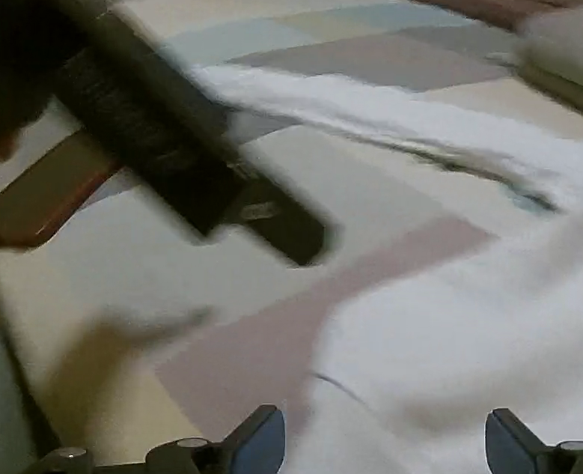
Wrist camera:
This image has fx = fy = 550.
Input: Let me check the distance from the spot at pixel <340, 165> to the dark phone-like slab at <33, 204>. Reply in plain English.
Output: The Euclidean distance from the spot at pixel <340, 165> to the dark phone-like slab at <33, 204> measures 23.7 cm.
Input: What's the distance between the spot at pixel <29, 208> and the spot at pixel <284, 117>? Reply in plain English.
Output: The segment joining the spot at pixel <29, 208> and the spot at pixel <284, 117> has a length of 24.5 cm.
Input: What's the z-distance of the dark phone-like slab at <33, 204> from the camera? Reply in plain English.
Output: The distance from the camera to the dark phone-like slab at <33, 204> comes out to 38.2 cm.
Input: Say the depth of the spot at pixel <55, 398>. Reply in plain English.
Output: The z-distance from the camera to the spot at pixel <55, 398> is 25.0 cm.
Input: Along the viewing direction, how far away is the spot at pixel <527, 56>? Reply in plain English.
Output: The spot at pixel <527, 56> appears at a camera distance of 64.7 cm.
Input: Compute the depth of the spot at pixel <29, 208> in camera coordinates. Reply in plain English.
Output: Seen from the camera, the spot at pixel <29, 208> lies at a depth of 37.8 cm.
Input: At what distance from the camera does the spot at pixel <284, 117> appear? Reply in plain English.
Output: The camera is separated from the spot at pixel <284, 117> by 51.3 cm.
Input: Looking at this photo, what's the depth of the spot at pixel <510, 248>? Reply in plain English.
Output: From the lens, the spot at pixel <510, 248> is about 31.8 cm away.
